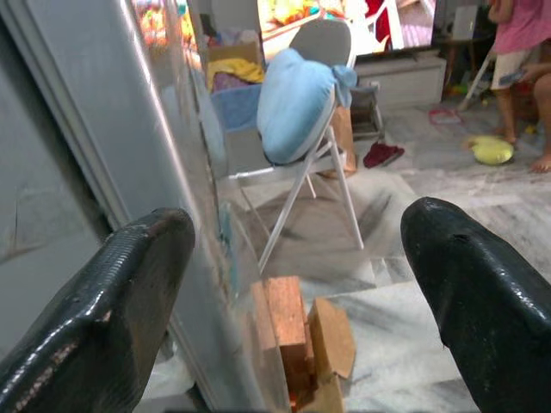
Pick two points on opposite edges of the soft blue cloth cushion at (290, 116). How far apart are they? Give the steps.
True span ≈ 30.4 cm
Opposite edges: (277, 164), (306, 60)
Span in pixels = √((306 - 277)² + (164 - 60)²) = 108 px
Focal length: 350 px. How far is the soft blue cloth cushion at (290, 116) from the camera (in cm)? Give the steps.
Depth = focal length · true span / span in pixels = 350 · 30.4 / 108 = 98.5 cm
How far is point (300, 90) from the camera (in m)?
0.948
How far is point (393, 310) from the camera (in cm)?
104.8
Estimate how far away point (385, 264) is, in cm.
120.6
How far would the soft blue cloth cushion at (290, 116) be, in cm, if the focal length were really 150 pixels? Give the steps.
Depth = focal length · true span / span in pixels = 150 · 30.4 / 108 = 42.2 cm
